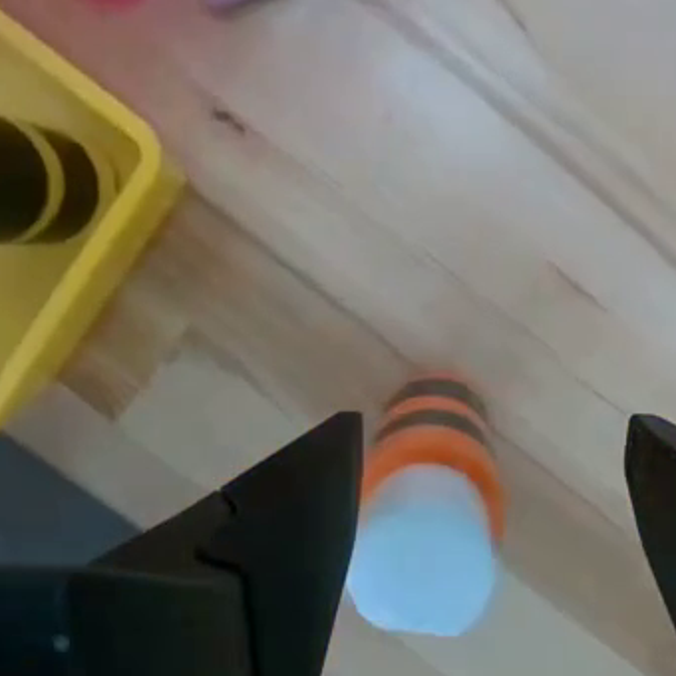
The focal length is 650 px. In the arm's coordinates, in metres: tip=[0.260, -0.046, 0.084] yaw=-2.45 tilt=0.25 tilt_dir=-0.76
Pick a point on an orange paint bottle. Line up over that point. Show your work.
Orange paint bottle: pixel (426, 506)
Going straight down, the gripper lands at: (478, 352)
Offset right in the picture ≈ -0.012 m
Offset up in the picture ≈ -0.016 m
Picture right, in the arm's axes = (cos(yaw), sin(yaw)) = (cos(-2.45), sin(-2.45)) = (-0.770, -0.638)
Picture up, in the arm's axes = (-sin(yaw), cos(yaw)) = (0.638, -0.770)
Move = offset right · picture right + offset up · picture up = -0.012 · (-0.770, -0.638) + (-0.016) · (0.638, -0.770) = (-0.001, 0.020) m
Target = tip + move = (0.260, -0.046) + (-0.001, 0.020) = (0.259, -0.026) m
Distance to move = √((-0.001)² + 0.020²) = 0.02002 m
Lined up to begin with (within 0.02 m)? 0.02002 ≥ 0.02, so no
